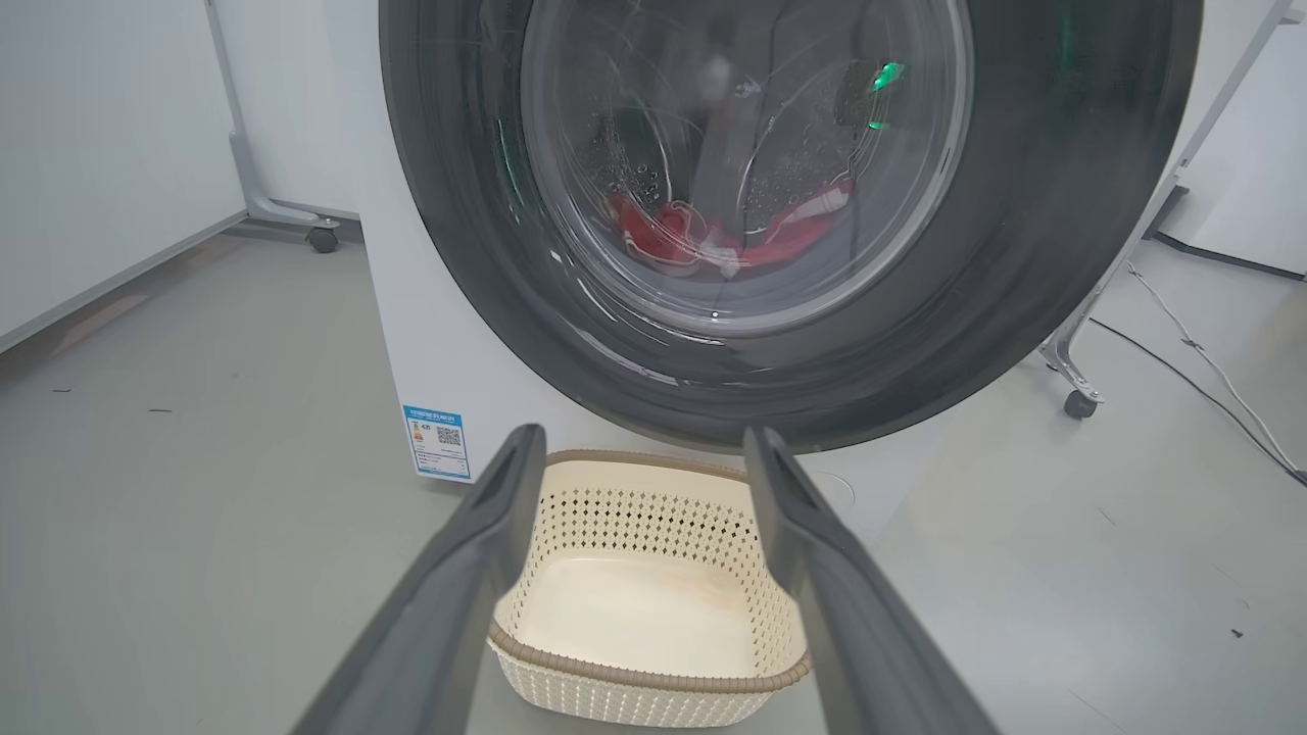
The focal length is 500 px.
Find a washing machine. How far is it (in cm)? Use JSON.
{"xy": [741, 212], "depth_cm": 41.7}
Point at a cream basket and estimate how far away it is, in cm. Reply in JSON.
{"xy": [646, 629], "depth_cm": 46.3}
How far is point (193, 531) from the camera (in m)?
0.472
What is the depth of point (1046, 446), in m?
0.800
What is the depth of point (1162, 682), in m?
0.492
